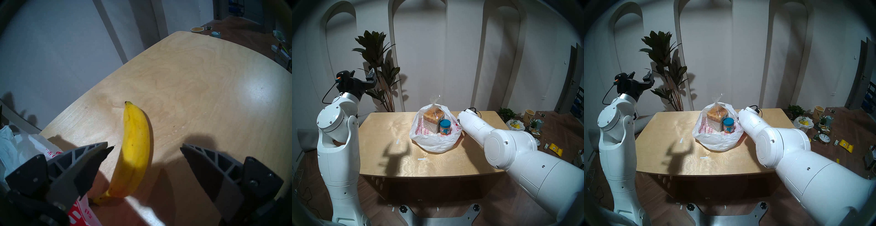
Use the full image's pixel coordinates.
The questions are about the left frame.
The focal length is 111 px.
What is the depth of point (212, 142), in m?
0.133
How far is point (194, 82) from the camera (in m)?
0.196
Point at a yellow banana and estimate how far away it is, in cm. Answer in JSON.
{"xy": [134, 150], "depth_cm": 12.1}
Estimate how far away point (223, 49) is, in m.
0.230
